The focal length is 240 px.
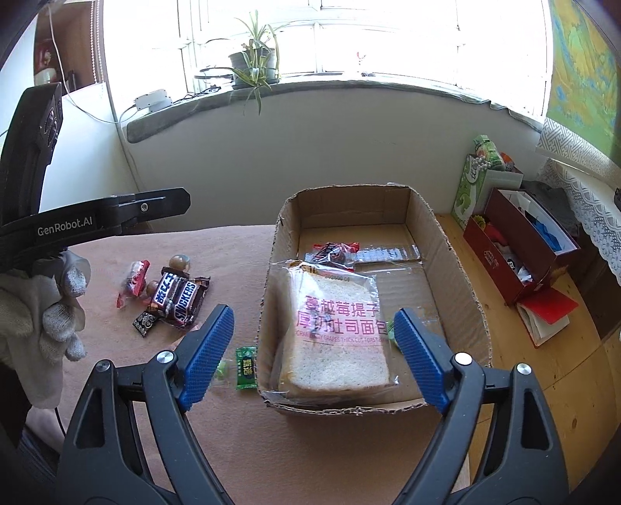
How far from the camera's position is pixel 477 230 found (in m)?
0.606

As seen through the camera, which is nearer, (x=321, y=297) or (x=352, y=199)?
(x=321, y=297)

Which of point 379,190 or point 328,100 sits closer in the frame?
point 379,190

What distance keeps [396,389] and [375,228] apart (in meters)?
0.221

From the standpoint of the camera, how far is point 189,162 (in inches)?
26.28

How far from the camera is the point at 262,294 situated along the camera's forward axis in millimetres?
268

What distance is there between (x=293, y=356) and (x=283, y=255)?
0.125 m

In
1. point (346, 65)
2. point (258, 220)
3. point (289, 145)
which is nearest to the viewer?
point (289, 145)

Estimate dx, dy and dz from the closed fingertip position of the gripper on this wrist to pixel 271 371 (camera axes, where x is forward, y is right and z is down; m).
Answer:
(0.019, -0.030, 0.052)

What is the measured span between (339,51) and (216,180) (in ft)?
3.279

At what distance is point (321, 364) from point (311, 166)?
0.629m

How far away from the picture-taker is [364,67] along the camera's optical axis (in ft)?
3.367

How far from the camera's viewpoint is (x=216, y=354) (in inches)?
3.50

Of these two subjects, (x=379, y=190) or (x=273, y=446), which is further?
(x=379, y=190)

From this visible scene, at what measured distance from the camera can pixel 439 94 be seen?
517mm

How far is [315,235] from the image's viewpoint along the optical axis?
1.089ft

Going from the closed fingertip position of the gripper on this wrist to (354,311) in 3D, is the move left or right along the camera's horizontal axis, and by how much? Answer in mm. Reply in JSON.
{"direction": "right", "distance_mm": 32}

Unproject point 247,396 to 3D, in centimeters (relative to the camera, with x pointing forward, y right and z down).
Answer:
(17.8, -5.8, 13.5)

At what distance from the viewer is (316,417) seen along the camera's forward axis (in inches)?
6.37

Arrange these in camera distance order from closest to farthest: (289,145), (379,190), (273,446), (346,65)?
(273,446) → (379,190) → (289,145) → (346,65)

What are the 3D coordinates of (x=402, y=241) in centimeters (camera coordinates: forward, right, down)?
(30.3, 12.0, -0.4)

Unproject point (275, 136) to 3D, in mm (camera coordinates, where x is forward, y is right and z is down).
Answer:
(629, -106, -307)

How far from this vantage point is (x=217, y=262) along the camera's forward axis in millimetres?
309

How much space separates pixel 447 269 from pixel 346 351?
0.133m

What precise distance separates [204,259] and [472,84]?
1.727 m

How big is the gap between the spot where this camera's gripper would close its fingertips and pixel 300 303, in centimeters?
4.5

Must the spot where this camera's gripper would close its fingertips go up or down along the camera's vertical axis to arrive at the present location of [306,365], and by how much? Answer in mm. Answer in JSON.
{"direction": "down", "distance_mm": 42}
